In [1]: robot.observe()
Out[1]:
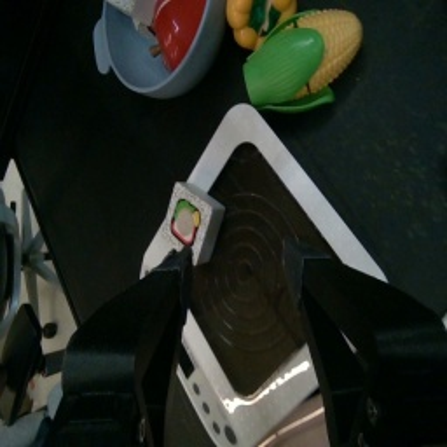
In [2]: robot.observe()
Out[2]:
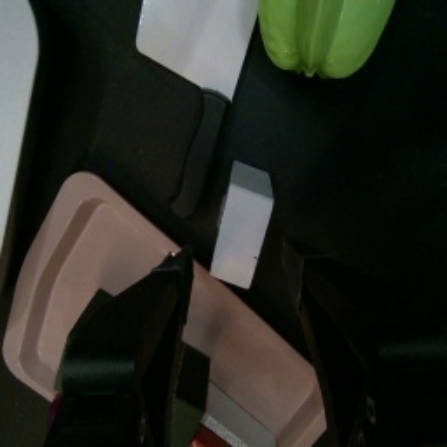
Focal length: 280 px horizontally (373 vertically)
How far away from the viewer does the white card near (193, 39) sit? The white card near (193, 39) sits about 130 mm away.
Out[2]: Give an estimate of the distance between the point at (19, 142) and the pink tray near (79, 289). Roughly 87 mm.
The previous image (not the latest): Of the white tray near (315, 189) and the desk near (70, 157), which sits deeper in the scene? The desk is further away.
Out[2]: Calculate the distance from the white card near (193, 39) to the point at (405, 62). Roughly 102 mm in a straight line.
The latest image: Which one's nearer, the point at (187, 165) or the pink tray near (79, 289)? The point at (187, 165), it seems.
